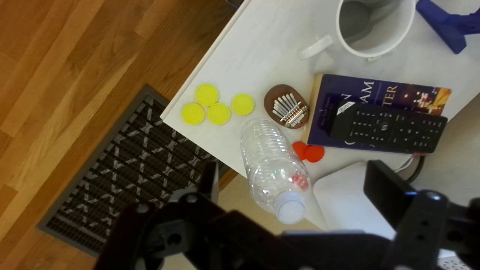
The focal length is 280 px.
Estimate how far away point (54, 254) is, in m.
1.283
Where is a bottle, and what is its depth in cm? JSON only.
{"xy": [268, 161], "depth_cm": 27.1}
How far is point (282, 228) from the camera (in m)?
0.716
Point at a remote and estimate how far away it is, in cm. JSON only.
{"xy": [390, 126], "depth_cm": 37.3}
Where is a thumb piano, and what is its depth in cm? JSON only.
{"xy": [287, 107], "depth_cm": 38.3}
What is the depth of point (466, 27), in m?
0.337
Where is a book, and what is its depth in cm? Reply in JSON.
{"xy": [326, 90], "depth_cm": 37.3}
